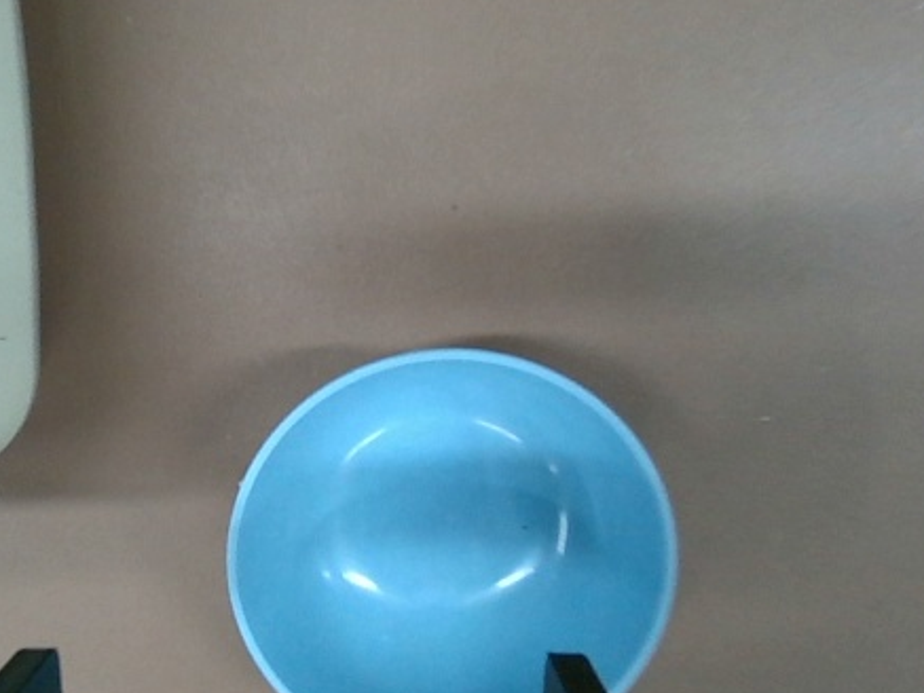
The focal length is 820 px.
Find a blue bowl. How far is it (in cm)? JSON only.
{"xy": [453, 518], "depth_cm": 29.2}
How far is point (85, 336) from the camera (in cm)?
28.8
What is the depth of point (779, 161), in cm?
26.9
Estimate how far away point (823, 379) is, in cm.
28.2
